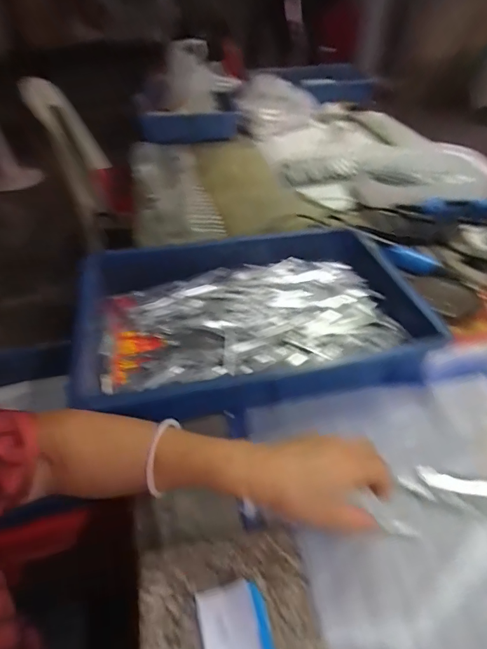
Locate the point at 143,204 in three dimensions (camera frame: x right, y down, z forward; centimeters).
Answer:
(-23.7, -28.5, 95.3)

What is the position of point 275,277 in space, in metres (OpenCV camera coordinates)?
(0.051, -0.074, 0.635)

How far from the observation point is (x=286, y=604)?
315 millimetres

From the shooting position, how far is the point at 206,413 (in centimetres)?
46.3

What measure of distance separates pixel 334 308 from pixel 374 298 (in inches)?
2.68

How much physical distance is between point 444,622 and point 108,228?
145.0cm

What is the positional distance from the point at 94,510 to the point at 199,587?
1.095 feet

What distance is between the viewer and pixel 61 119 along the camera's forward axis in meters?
1.450

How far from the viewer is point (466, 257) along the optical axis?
70.7 cm

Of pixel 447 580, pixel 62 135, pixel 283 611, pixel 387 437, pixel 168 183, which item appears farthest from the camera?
pixel 62 135

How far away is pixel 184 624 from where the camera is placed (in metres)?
0.302

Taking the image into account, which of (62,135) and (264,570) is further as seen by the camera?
(62,135)

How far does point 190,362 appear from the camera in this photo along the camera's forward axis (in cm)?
50.6

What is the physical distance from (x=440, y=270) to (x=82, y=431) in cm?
58.8

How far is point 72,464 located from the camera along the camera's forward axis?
0.348m

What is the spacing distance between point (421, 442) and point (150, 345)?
0.357m

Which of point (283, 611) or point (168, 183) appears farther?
point (168, 183)

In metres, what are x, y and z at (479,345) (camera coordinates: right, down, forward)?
(0.325, 0.029, 0.557)

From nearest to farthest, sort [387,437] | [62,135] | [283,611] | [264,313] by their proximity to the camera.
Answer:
[283,611]
[387,437]
[264,313]
[62,135]

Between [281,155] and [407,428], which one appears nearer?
[407,428]

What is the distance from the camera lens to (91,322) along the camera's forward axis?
0.583 meters

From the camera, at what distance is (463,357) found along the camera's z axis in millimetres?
539

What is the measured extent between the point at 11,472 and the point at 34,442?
0.027 metres
